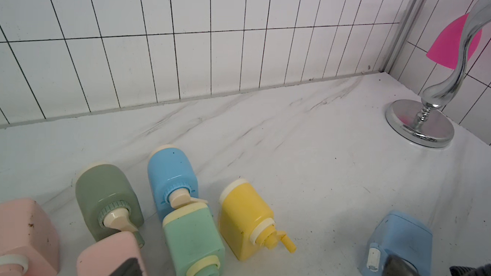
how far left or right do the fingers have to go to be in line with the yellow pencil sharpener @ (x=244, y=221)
left: 0.9 centimetres
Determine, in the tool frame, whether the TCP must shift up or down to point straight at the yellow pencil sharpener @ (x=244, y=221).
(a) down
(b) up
(a)
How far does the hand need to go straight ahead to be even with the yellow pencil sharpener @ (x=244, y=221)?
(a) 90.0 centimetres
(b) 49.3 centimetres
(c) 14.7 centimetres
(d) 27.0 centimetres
(c)
